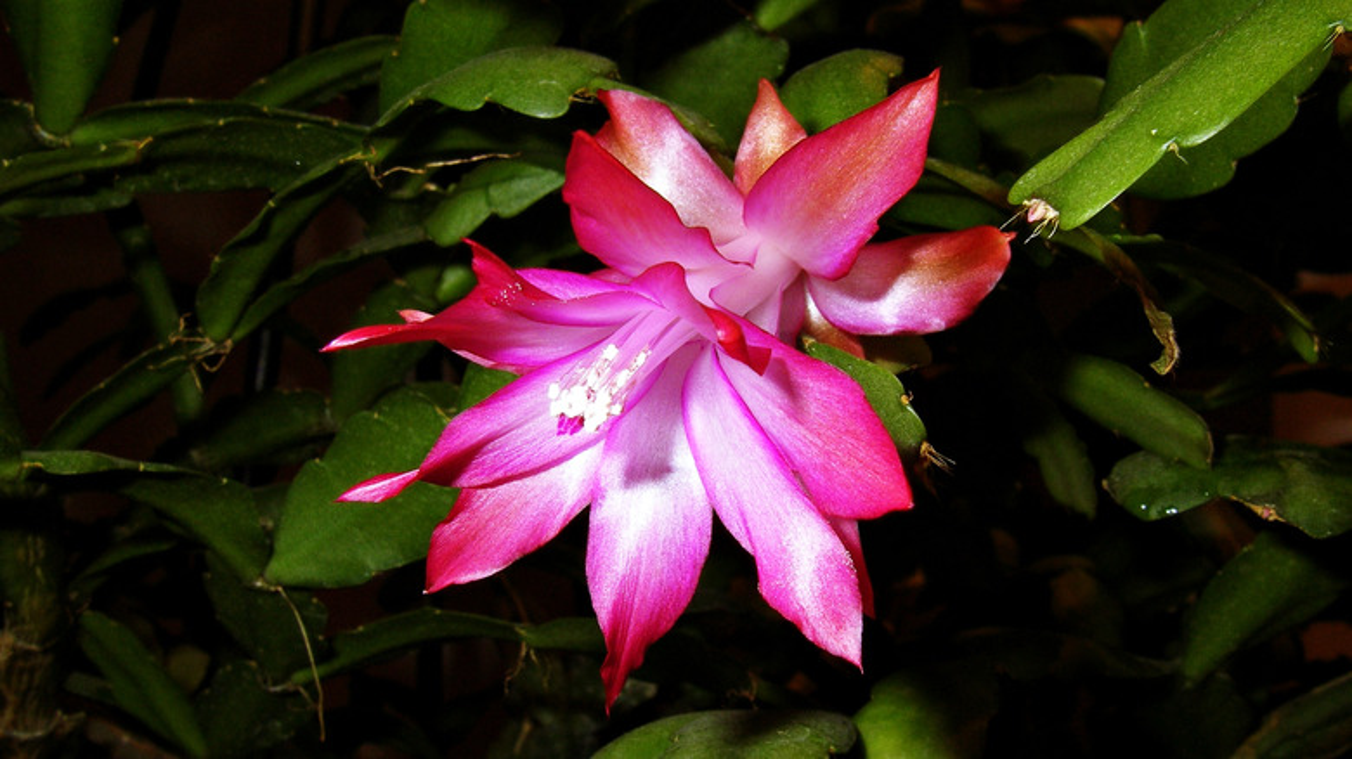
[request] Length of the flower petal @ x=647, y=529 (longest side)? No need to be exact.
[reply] approx. 37mm
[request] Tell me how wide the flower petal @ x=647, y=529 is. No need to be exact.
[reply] approx. 12mm
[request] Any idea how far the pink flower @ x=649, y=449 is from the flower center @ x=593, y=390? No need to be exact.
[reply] approx. 12mm
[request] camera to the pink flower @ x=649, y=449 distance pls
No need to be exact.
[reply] approx. 138mm
